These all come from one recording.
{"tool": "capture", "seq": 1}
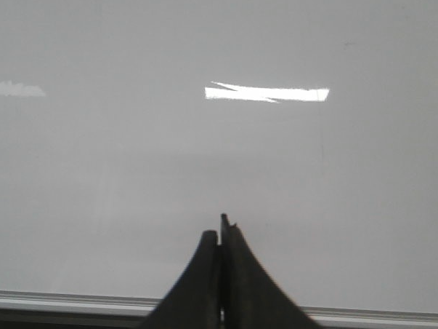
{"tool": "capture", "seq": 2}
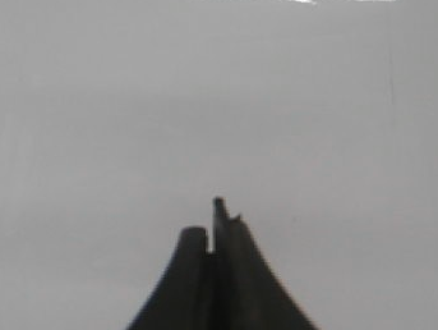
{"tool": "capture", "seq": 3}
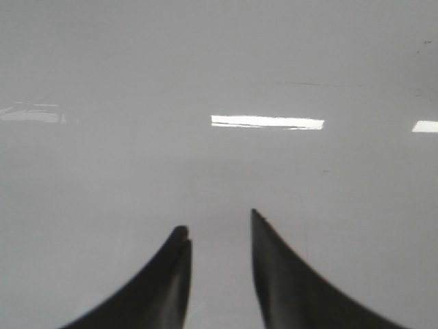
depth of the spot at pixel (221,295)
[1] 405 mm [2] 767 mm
1
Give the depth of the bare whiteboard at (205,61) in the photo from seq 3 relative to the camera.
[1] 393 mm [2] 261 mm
1
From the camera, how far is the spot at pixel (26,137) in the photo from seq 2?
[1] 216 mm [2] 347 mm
2
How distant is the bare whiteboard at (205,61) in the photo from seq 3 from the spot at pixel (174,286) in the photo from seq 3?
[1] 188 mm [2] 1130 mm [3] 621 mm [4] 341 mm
4
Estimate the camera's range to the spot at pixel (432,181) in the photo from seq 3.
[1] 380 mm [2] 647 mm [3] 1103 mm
1
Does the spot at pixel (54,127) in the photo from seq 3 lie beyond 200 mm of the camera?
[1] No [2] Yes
2
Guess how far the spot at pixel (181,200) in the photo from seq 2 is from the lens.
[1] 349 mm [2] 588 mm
1
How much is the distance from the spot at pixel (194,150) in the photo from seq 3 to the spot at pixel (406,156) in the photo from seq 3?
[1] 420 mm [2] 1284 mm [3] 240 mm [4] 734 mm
3
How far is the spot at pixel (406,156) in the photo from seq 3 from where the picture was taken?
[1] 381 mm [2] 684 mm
1
